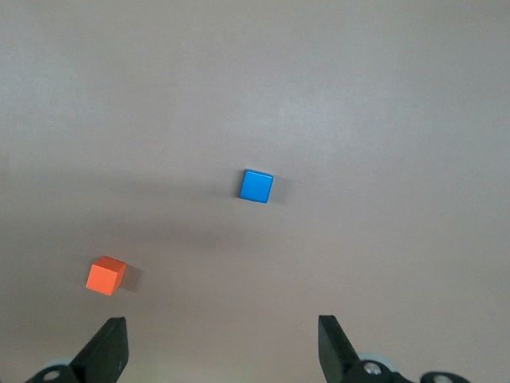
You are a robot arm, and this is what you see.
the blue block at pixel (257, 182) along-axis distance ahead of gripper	419 mm
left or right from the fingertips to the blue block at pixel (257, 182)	right
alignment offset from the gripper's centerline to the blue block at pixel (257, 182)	38 mm right; 47 mm up
